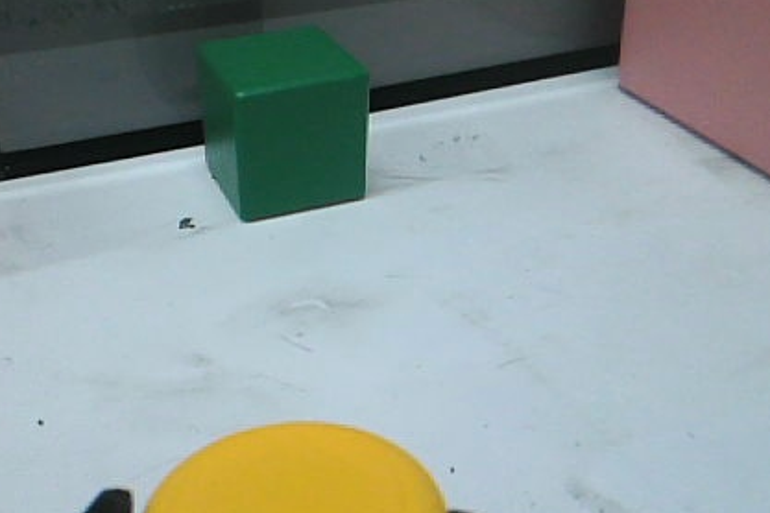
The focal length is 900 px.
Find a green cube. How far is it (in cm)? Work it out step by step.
Pixel: (285, 96)
Edge pixels: (275, 33), (301, 209)
Size in the image = sqrt((301 - 275)^2 + (209 - 33)^2) = 178 px
True size ≈ 6.3 cm
Distance = focal length * true size / size in the image = 900 * 6.3 / 178 = 31.9 cm
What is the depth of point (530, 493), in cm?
22.2
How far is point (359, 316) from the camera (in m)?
0.28
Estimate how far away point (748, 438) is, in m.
0.24
